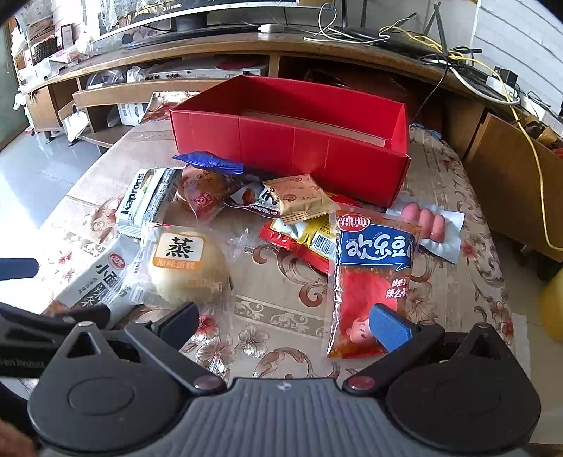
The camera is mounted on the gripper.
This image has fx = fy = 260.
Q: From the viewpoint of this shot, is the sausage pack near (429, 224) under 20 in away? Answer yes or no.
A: yes
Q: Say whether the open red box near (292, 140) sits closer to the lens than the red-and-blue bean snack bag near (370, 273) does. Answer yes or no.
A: no
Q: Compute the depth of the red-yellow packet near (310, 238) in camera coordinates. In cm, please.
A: 22.6 cm
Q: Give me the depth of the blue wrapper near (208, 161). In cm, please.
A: 22.1 cm
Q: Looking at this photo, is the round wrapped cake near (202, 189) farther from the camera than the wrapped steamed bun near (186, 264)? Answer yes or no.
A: yes
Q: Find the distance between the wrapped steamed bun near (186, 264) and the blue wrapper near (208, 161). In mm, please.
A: 101 mm
